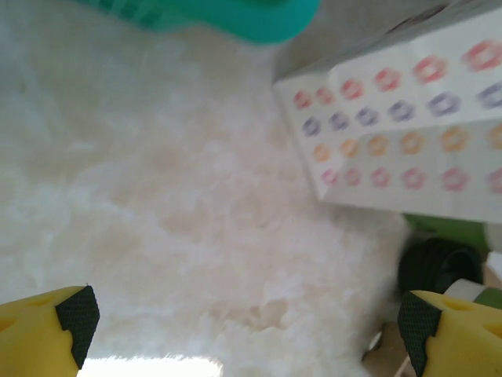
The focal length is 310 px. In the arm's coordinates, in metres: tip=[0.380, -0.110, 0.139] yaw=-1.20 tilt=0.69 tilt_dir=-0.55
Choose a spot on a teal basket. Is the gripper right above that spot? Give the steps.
Teal basket: at (262, 21)
Going straight down, the gripper lands at: (141, 233)
Offset right in the image ≈ 0.019 m
Offset up in the image ≈ 0.097 m
Image right, in the arm's axes = (cos(yaw), sin(yaw)) = (cos(-1.20), sin(-1.20)) = (0.362, -0.932)
Image up, in the arm's axes = (-sin(yaw), cos(yaw)) = (0.932, 0.362)
Move = offset right × image right + offset up × image up = 0.019 × (0.362, -0.932) + 0.097 × (0.932, 0.362) = (0.097, 0.017) m
New position = tip + move = (0.380, -0.110) + (0.097, 0.017) = (0.477, -0.093) m
Length of the move = √(0.097² + 0.017²) = 0.098 m
Lined up (within 0.02 m)? 0.098 ≥ 0.02, so no
